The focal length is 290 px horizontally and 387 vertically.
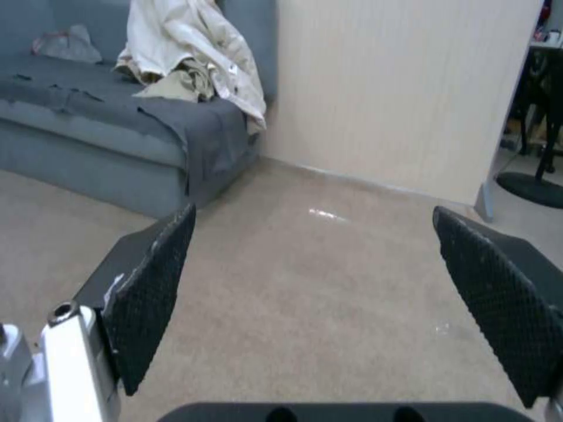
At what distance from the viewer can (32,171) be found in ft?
3.501

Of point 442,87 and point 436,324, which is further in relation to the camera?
point 442,87

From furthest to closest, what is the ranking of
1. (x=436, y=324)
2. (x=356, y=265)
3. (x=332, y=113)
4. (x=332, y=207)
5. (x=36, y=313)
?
1. (x=332, y=113)
2. (x=332, y=207)
3. (x=356, y=265)
4. (x=436, y=324)
5. (x=36, y=313)

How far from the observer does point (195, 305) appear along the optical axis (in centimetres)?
70.7

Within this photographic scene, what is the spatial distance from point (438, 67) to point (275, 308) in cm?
107.9

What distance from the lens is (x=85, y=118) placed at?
910 millimetres

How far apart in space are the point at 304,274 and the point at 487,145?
40.26 inches

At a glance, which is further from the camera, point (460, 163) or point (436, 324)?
point (460, 163)

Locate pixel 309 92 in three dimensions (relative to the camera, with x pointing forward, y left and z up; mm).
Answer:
(1392, -141, 447)

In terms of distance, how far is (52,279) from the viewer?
0.722 meters

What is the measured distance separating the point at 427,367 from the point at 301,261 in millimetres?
397

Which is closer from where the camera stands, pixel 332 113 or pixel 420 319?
pixel 420 319

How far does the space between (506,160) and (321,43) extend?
5.720ft

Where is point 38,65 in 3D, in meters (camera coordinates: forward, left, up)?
(1.145, 0.976, 0.456)

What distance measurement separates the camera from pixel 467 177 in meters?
1.331

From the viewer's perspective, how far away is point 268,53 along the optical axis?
131.3 centimetres

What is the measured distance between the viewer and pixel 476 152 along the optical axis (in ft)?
4.232

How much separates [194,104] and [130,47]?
46.9 centimetres

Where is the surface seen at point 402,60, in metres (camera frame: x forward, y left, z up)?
(1.253, -0.536, 0.513)

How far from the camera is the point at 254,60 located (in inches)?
50.88

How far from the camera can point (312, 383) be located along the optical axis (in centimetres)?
58.0

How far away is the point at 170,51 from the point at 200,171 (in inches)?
19.17

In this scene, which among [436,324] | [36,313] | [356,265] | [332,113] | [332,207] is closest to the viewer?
[36,313]
